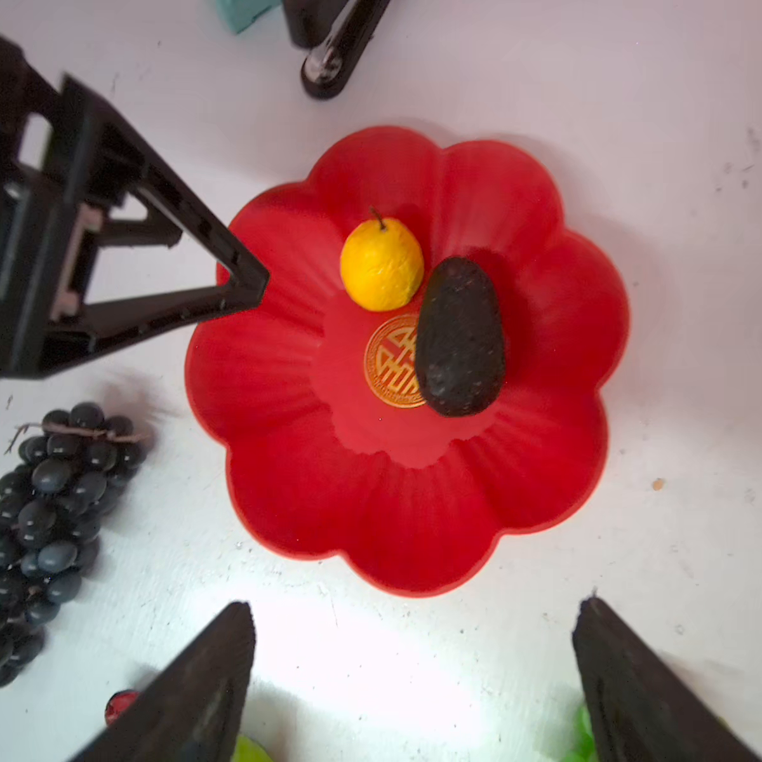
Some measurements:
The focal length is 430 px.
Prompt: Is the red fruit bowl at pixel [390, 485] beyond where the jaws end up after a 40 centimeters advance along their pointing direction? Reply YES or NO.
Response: NO

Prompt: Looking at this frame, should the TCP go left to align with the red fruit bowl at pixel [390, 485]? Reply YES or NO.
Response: YES

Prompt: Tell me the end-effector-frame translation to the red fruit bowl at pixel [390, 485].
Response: left 1.4 centimeters, down 9.1 centimeters and forward 15.3 centimeters

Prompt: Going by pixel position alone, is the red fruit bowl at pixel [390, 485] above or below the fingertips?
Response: above

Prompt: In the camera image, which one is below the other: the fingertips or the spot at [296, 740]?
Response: the spot at [296, 740]

